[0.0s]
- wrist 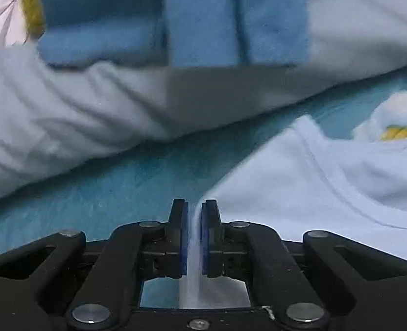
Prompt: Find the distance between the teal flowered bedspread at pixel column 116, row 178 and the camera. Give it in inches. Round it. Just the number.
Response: 10

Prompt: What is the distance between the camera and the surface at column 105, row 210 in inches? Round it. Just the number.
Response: 10

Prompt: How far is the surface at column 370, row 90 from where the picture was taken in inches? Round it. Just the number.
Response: 9

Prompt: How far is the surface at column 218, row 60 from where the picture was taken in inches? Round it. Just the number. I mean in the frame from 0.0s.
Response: 6

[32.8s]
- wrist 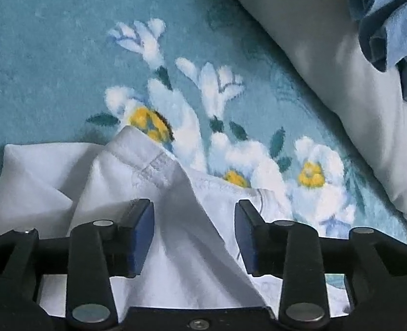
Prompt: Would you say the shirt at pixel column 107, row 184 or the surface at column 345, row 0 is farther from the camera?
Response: surface at column 345, row 0

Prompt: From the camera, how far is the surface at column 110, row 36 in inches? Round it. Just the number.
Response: 7

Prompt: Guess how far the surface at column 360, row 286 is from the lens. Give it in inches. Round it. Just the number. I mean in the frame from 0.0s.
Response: 3

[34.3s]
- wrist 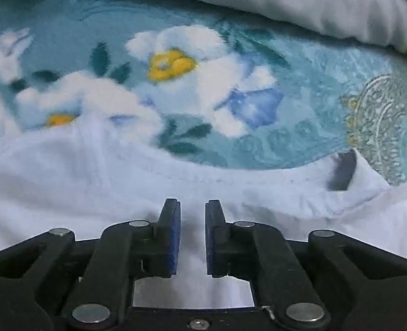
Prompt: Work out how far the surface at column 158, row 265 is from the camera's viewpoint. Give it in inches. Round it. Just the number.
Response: 4

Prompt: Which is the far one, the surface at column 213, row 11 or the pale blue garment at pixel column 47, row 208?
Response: surface at column 213, row 11

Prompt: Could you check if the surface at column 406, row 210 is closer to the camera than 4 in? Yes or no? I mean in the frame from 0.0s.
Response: No

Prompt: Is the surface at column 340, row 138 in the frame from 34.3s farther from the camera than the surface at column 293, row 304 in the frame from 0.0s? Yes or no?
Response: Yes

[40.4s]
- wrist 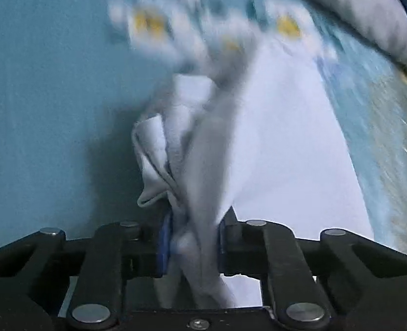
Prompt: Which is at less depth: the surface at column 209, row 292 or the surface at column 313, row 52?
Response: surface at column 209, row 292

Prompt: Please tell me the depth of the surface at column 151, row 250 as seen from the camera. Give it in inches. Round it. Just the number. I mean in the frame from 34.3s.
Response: 4

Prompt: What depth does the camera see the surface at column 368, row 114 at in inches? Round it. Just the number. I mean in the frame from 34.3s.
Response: 10

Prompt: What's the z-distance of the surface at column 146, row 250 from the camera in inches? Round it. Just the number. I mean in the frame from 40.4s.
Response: 4

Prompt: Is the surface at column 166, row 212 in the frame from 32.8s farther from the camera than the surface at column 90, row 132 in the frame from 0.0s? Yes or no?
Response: No

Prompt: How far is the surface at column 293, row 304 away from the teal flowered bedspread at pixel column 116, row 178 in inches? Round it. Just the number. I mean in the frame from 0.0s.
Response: 8

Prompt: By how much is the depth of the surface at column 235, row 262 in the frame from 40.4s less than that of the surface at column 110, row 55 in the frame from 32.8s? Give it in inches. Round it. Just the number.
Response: 3

